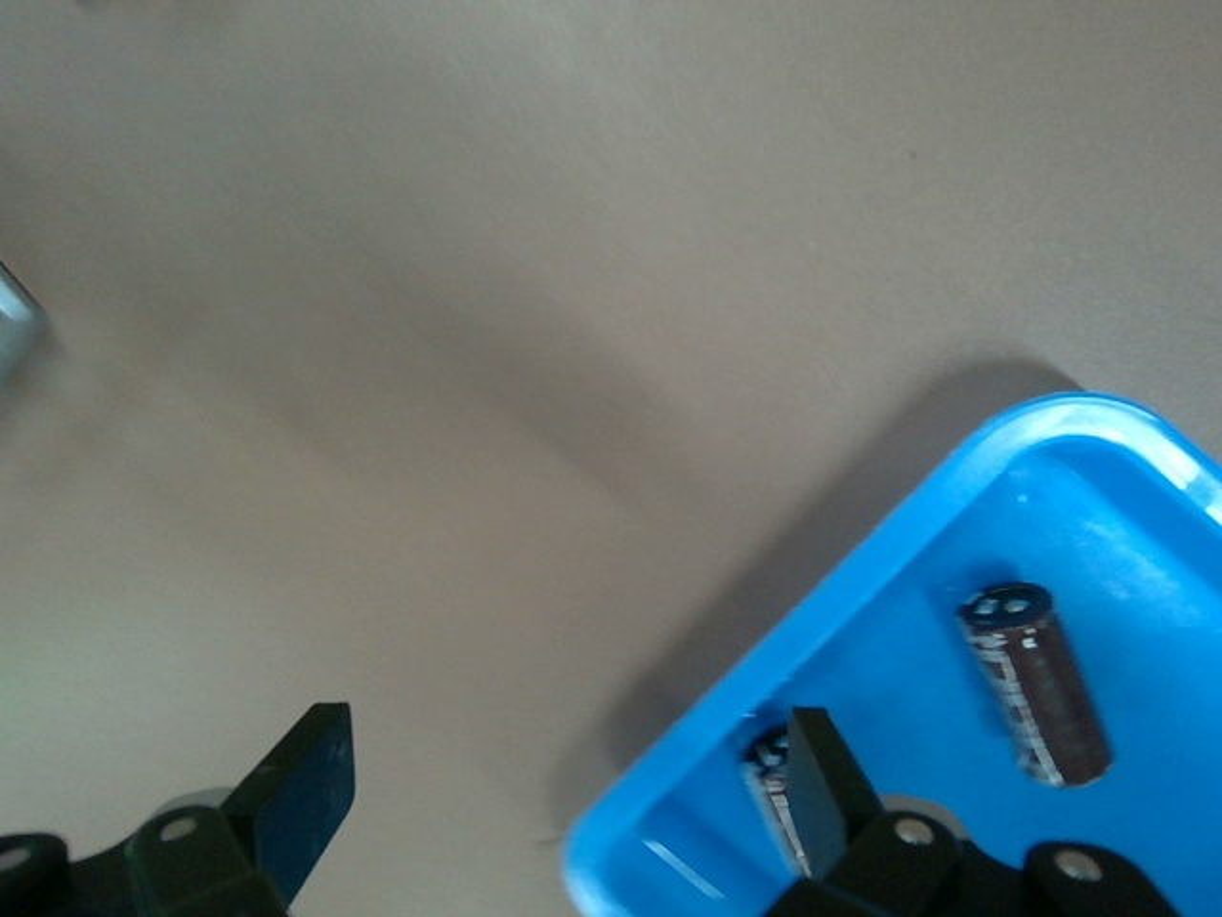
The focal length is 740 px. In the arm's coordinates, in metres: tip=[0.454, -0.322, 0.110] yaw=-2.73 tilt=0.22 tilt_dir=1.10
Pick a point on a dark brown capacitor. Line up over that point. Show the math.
Dark brown capacitor: at (1012, 625)
Spot straight below the gripper: (643, 560)
Gap right in the image ~ 0.121 m
Gap up in the image ~ -0.006 m
Image right, in the arm's axes = (cos(yaw), sin(yaw)) = (cos(-2.73), sin(-2.73)) = (-0.916, -0.400)
Image up, in the arm's axes = (-sin(yaw), cos(yaw)) = (0.400, -0.916)
Move = gap right * image right + gap up * image up = 0.121 * (-0.916, -0.400) + (-0.006) * (0.400, -0.916) = (-0.113, -0.043) m
Target = tip + move = (0.454, -0.322) + (-0.113, -0.043) = (0.341, -0.365) m
Length of the move = sqrt((-0.113)**2 + (-0.043)**2) = 0.121 m
Lined up before the move (within 0.02 m)? 0.121 >= 0.02, so no
